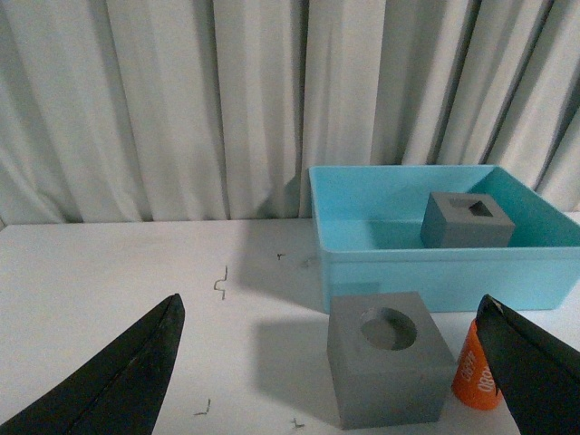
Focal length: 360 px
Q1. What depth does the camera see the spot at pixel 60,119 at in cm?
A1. 51.6 centimetres

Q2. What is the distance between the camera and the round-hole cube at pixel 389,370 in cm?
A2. 28.6 centimetres

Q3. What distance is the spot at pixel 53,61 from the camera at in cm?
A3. 47.3 centimetres

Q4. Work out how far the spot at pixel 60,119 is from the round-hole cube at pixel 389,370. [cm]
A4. 54.0 centimetres

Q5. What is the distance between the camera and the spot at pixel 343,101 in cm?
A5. 51.8 centimetres

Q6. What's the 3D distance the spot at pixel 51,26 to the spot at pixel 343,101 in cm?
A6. 39.0 centimetres

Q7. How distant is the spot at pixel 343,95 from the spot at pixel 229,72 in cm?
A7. 16.2 centimetres

